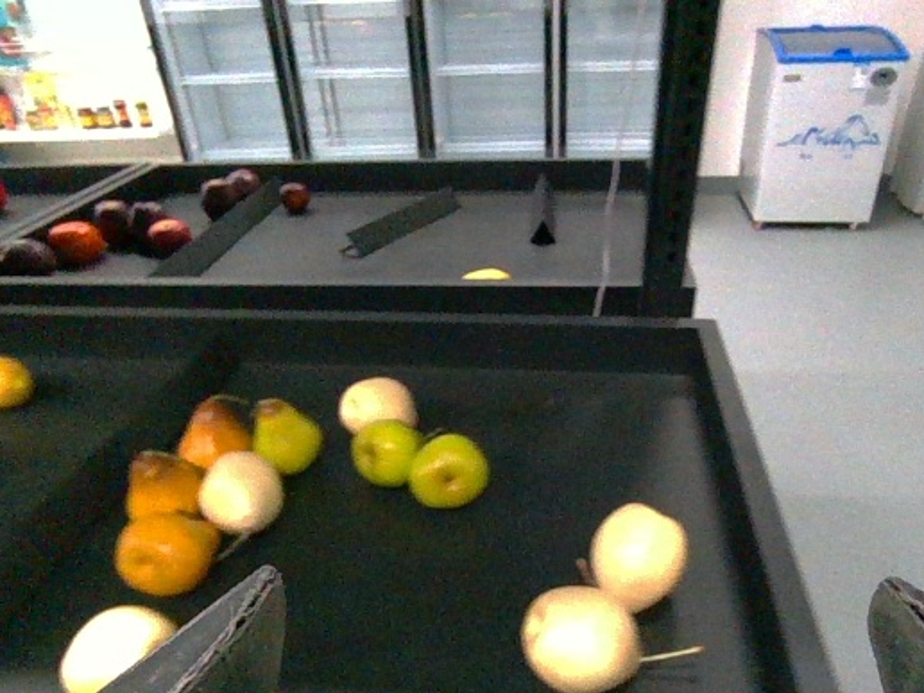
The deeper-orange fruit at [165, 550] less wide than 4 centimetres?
no
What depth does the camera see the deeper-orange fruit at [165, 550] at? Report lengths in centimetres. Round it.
62 centimetres from the camera.
